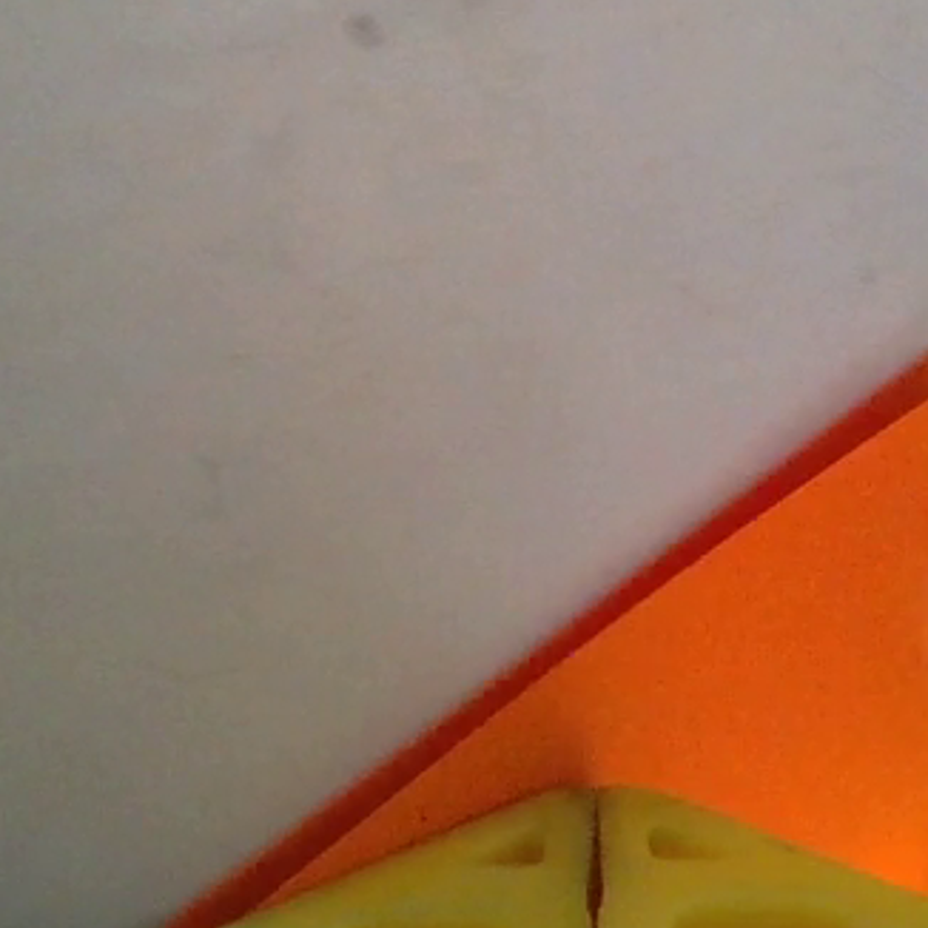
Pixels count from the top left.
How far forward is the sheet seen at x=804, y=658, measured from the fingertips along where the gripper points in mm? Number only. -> 27
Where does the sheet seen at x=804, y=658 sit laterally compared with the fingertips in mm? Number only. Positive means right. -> 22
